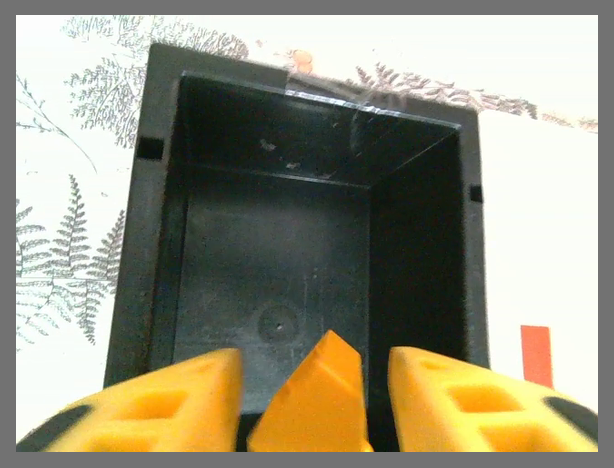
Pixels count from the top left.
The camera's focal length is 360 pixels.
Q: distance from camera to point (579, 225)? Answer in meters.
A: 0.208 m
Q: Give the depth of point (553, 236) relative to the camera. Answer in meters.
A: 0.213 m
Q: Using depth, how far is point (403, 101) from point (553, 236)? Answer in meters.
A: 0.151 m
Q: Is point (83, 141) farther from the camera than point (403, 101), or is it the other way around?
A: point (83, 141)
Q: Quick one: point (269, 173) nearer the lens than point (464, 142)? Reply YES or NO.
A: NO
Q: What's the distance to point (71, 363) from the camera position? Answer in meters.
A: 0.153 m
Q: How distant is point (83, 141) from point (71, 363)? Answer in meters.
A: 0.102 m
